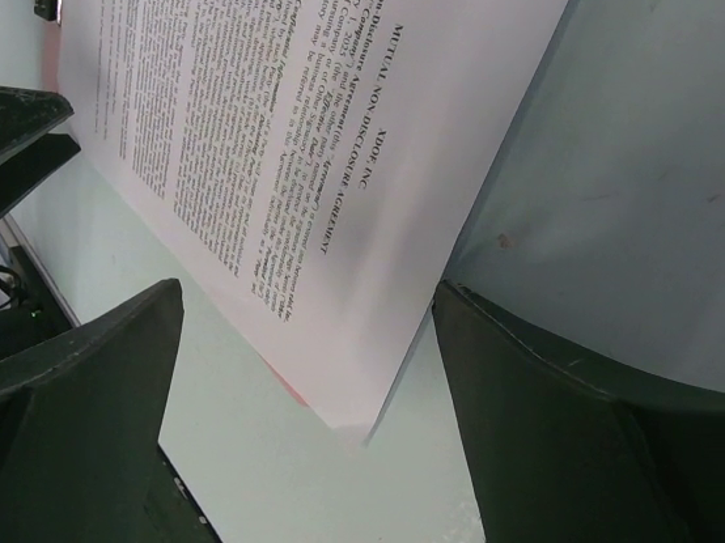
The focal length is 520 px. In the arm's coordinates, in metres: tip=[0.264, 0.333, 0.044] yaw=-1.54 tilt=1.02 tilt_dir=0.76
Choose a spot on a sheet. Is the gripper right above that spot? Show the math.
Sheet: at (296, 88)
Where the gripper would land: (376, 266)
Error right in the image ≈ -0.036 m
Error up in the image ≈ 0.057 m
Image right, in the arm's axes = (cos(yaw), sin(yaw)) = (cos(-1.54), sin(-1.54)) = (0.031, -1.000)
Image up, in the arm's axes = (-sin(yaw), cos(yaw)) = (1.000, 0.031)
Move = error right * image right + error up * image up = -0.036 * (0.031, -1.000) + 0.057 * (1.000, 0.031) = (0.056, 0.038) m
Target = tip + move = (0.264, 0.333) + (0.056, 0.038) = (0.320, 0.371) m
Length of the move = sqrt(0.056^2 + 0.038^2) = 0.068 m
Lined up (within 0.02 m)? 0.068 >= 0.02, so no
